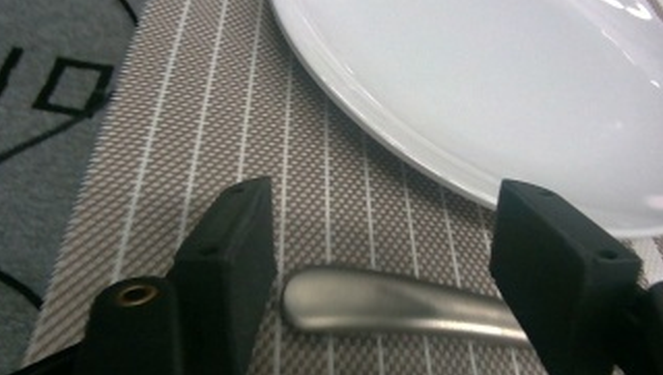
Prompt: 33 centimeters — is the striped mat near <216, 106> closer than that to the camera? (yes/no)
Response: yes

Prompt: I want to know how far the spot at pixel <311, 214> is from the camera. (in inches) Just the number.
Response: 5.1

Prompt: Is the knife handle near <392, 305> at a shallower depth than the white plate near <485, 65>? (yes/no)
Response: yes

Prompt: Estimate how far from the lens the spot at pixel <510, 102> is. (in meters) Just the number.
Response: 0.180

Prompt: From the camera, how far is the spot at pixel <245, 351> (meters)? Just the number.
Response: 0.076

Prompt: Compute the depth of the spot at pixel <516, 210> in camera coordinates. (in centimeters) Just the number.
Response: 8.8

